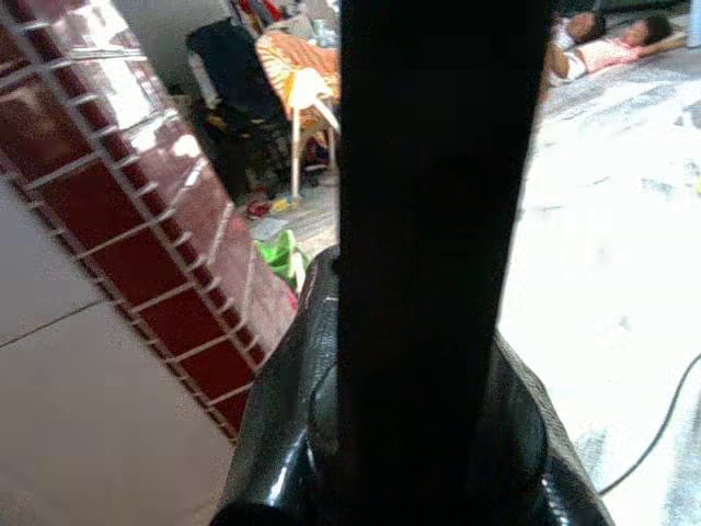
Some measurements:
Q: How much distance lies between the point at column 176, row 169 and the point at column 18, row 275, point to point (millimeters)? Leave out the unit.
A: 134
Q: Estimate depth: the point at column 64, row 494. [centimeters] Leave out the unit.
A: 40.8
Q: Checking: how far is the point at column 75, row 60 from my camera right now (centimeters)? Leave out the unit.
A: 27.4
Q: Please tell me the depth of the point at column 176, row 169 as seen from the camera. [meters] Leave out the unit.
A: 0.363
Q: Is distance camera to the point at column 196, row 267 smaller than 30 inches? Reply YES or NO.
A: YES.
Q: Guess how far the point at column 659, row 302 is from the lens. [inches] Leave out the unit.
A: 38.7
